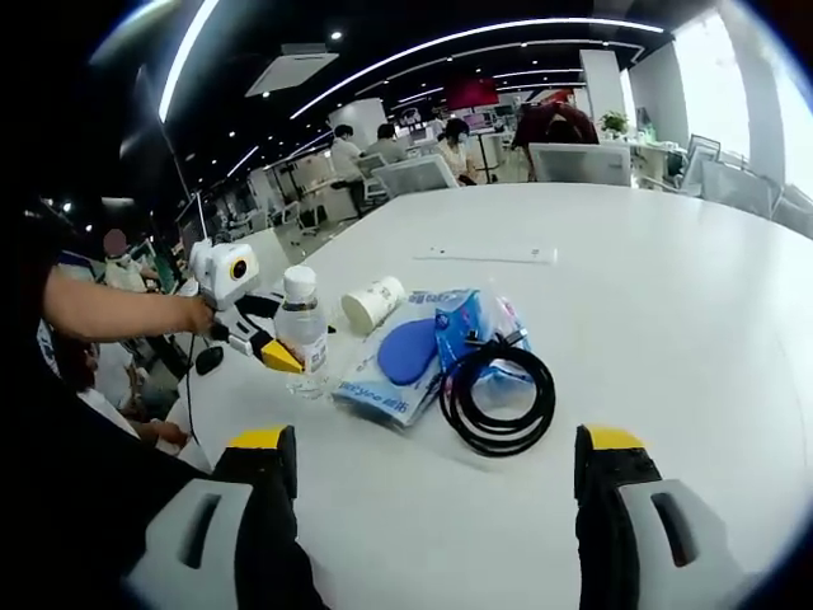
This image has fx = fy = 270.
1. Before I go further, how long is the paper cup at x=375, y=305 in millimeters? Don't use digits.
one hundred one millimetres
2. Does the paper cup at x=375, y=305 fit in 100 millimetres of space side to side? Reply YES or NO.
YES
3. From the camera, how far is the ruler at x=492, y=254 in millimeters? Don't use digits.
five hundred twenty-two millimetres
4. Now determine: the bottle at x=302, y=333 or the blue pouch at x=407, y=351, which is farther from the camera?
the blue pouch
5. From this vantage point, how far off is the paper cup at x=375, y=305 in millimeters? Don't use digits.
four hundred four millimetres
